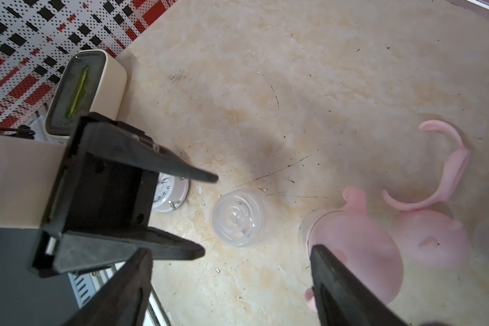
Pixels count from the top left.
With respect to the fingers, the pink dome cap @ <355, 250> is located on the right.
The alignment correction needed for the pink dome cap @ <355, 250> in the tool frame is 9 cm right and 5 cm down.
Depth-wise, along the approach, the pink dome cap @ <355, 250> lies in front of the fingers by 4 cm.
